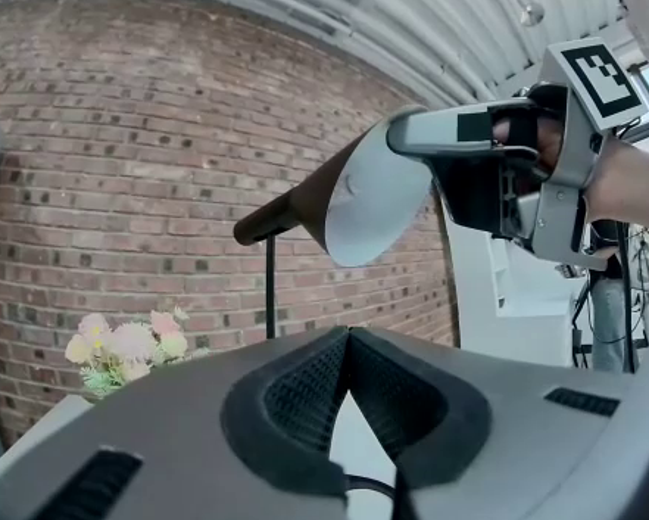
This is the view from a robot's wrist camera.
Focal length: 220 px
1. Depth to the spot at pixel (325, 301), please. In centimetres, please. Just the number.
89.4
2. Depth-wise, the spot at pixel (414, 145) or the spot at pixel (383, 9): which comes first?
spot at pixel (414, 145)
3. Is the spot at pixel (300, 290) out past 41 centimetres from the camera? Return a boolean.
True
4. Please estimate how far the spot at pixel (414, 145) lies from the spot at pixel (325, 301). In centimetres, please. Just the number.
79.6
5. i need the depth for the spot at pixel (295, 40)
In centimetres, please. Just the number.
91.9
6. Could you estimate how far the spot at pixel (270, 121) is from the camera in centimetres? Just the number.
82.5
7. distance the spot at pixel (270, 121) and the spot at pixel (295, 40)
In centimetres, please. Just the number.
69.3
